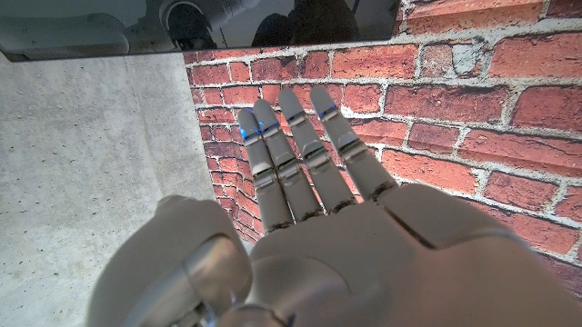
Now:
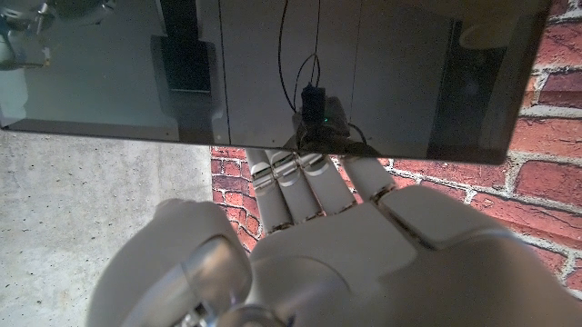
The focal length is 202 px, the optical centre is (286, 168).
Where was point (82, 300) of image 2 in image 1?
[97, 269]
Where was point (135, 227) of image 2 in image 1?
[133, 200]
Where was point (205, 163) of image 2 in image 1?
[196, 131]
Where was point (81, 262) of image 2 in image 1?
[87, 237]
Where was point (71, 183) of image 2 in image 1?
[58, 163]
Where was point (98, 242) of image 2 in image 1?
[100, 216]
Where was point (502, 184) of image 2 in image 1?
[498, 117]
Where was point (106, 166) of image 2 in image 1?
[91, 142]
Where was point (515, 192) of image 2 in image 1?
[511, 124]
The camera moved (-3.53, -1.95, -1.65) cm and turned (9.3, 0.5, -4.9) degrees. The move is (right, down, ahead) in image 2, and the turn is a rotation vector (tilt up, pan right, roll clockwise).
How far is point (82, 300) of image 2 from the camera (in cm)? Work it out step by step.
In image 1: (97, 269)
Lens distortion: small, but non-square pixels can throw off triangulation
Depth: about 68.8 cm
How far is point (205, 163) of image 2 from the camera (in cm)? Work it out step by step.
In image 1: (196, 131)
Lens distortion: small
Without the rotation = (196, 131) rotated by (-9.3, -0.5, 4.9) degrees = (198, 157)
Disparity in x = 198 - 205 = -7 px, too small to triangulate
Depth: about 99.7 cm
